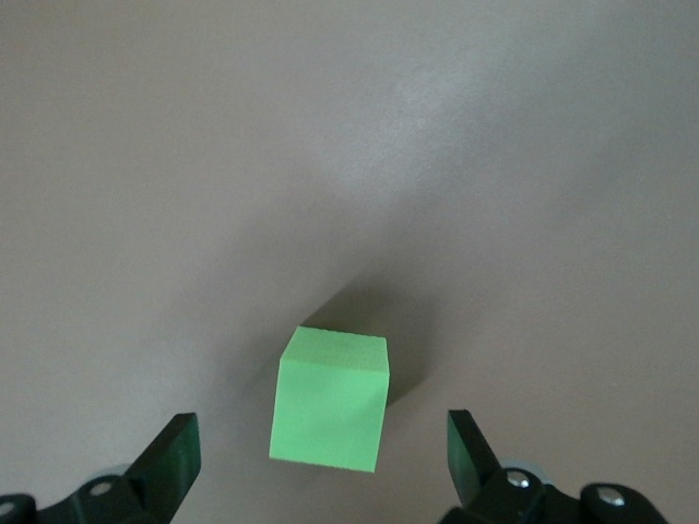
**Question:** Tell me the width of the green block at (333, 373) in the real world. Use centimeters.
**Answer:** 6 centimeters

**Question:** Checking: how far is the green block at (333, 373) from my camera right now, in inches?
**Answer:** 9 inches

